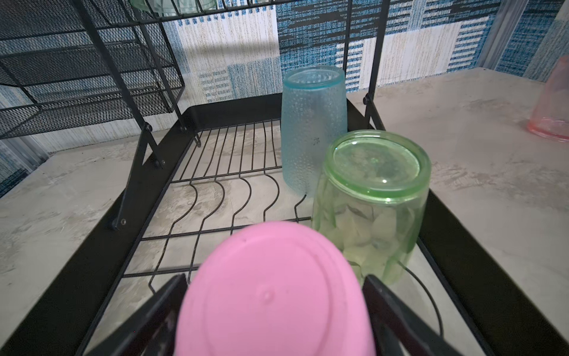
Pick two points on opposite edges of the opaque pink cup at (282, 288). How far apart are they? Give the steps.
True size ≈ 5.6 cm
Edge pixels: (188, 288), (359, 288)
Size in the image = 359 - 188 = 171 px
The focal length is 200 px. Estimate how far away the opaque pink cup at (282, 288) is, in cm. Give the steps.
Depth = focal length × true size / size in the image = 200 × 5.6 / 171 = 6.5 cm
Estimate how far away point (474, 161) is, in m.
0.275
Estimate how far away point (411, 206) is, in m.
0.111
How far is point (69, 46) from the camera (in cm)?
39.4
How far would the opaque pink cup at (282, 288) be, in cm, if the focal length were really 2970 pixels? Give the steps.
Depth = focal length × true size / size in the image = 2970 × 5.6 / 171 = 97.3 cm
